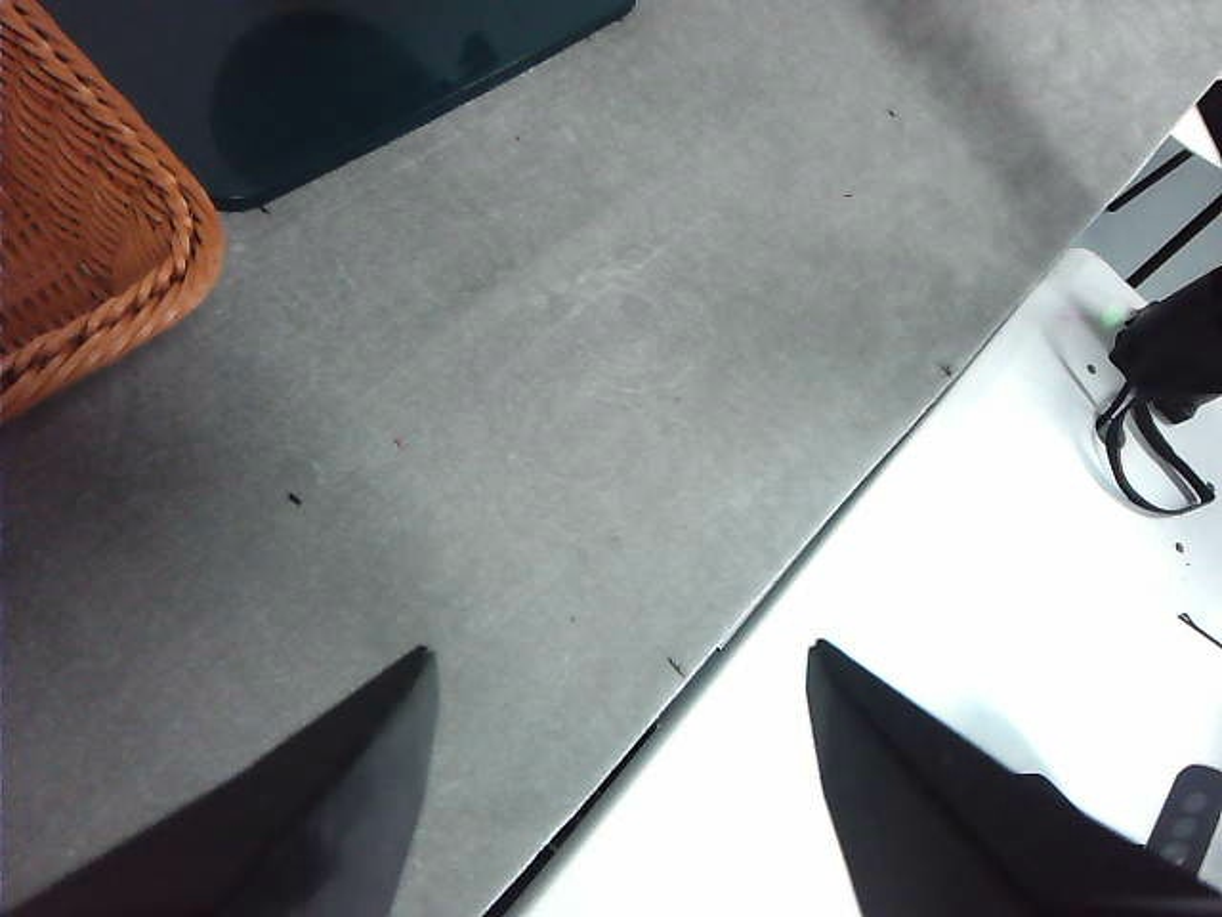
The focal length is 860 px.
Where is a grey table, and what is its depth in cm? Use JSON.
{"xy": [573, 383], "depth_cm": 37.2}
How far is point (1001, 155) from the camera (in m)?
0.522
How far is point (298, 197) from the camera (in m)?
0.357
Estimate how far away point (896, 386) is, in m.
0.433
